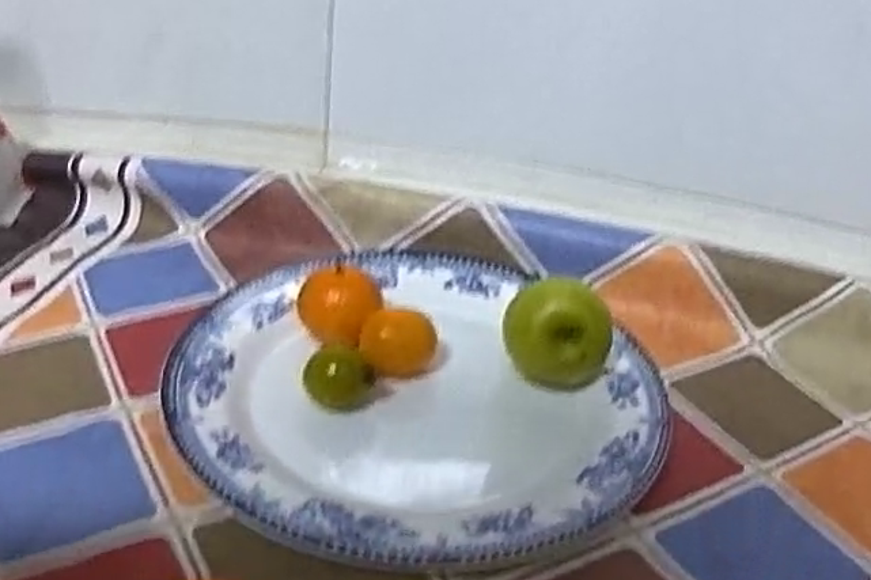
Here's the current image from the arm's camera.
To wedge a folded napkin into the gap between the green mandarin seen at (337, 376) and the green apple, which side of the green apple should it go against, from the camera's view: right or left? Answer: left
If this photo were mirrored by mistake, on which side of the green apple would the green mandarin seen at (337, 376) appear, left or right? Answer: right
